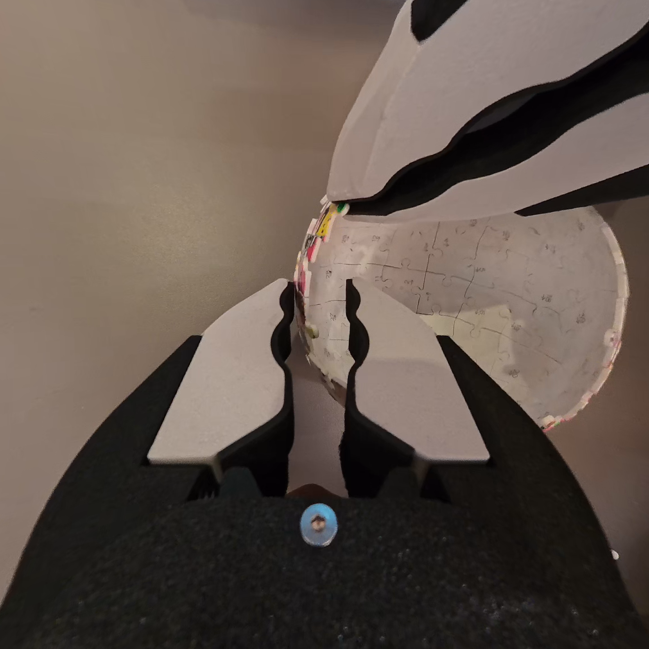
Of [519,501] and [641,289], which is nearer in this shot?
[519,501]

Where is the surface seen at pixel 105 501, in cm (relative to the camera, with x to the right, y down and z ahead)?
(-3.8, 3.1, 5.7)

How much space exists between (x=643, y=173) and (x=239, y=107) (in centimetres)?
20.9

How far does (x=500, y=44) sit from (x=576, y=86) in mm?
25

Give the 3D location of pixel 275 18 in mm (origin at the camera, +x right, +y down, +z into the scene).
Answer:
(-33, -207, 199)

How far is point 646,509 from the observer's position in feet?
0.822

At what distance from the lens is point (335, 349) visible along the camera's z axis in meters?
0.137

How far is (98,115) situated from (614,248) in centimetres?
26.7

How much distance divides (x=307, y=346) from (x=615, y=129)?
10.6 cm

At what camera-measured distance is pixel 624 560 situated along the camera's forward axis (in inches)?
9.75

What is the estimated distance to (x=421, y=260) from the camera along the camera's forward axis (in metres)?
0.171

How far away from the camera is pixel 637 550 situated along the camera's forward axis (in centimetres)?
24.9

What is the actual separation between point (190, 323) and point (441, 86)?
175mm

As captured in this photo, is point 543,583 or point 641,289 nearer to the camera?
point 543,583

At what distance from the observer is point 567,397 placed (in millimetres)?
111

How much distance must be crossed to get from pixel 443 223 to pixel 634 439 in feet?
0.790

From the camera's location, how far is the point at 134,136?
18.6cm

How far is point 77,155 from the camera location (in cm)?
18.1

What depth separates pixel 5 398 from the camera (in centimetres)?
17.9

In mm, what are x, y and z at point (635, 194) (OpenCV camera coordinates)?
(86, -37, 85)
